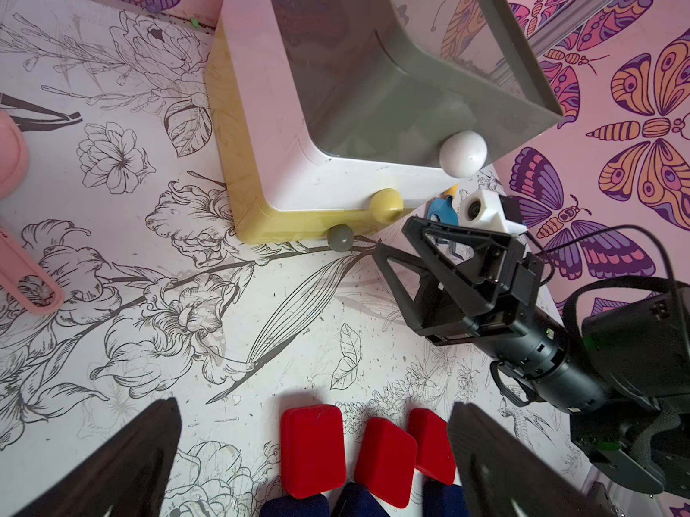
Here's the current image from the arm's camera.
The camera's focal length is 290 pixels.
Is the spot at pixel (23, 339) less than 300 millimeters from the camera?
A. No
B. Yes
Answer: B. Yes
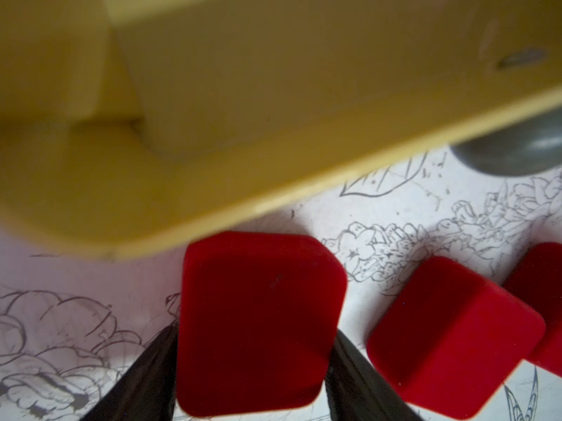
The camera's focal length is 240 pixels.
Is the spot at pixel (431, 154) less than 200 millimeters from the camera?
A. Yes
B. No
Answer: A. Yes
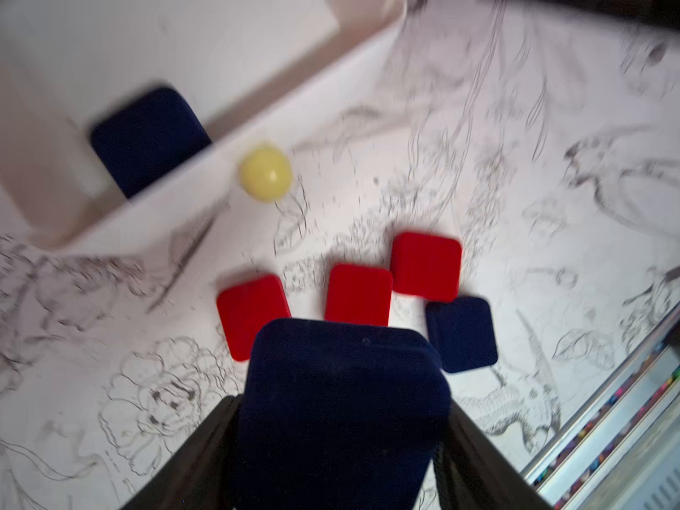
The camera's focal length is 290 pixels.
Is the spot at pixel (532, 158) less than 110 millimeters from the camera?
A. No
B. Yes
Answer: A. No
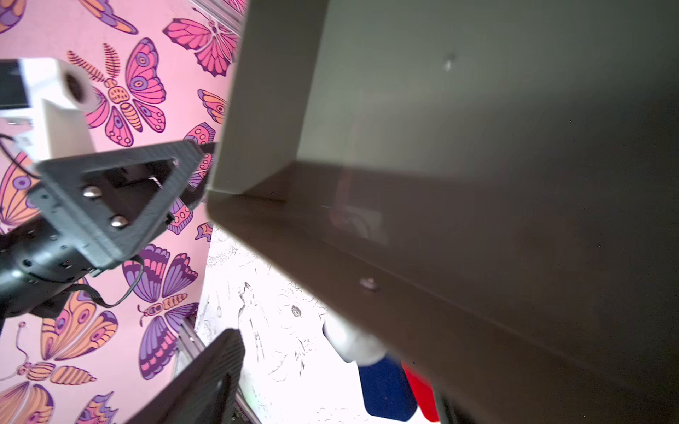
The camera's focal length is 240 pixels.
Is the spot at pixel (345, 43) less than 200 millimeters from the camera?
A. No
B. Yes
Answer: B. Yes
